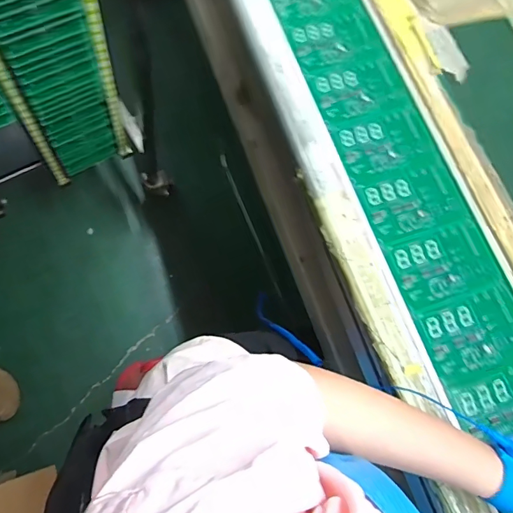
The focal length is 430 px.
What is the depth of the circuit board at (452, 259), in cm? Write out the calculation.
Endpoints: (394, 278), (489, 247)
True size ≈ 10.8 cm
Size in the image = sqrt((489 - 394)^2 + (278 - 247)^2) = 100 px
Depth = focal length * true size / size in the image = 430 * 10.8 / 100 = 46.4 cm
